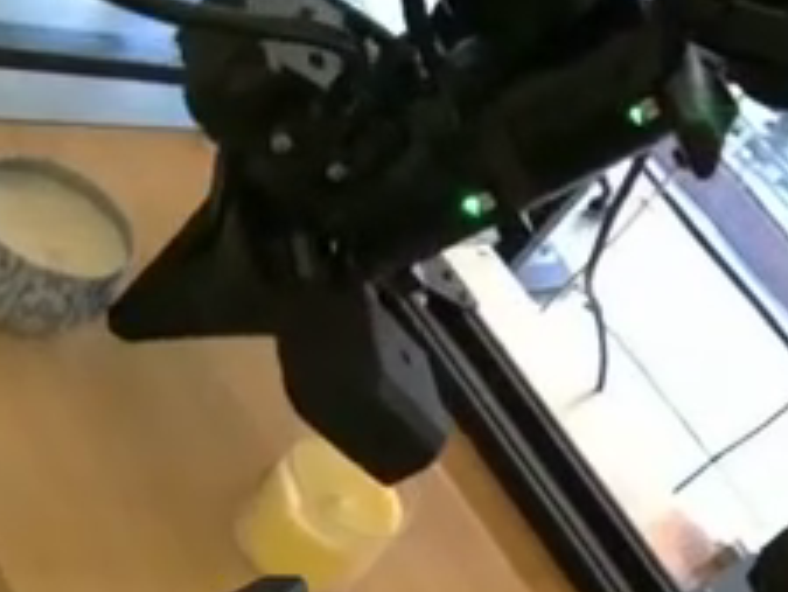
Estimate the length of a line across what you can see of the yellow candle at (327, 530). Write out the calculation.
Actual span ≈ 4.6 cm
Endpoints: (261, 485), (374, 562)
Span in pixels = sqrt((374 - 261)^2 + (562 - 485)^2) = 137 px
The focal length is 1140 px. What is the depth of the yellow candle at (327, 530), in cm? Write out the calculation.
Depth = focal length * actual span / span in pixels = 1140 * 4.6 / 137 = 38.3 cm
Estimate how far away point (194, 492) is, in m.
0.400
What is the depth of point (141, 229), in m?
0.469
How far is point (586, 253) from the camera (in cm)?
290.4
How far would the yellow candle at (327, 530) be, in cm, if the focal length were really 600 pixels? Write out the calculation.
Depth = focal length * actual span / span in pixels = 600 * 4.6 / 137 = 20.1 cm
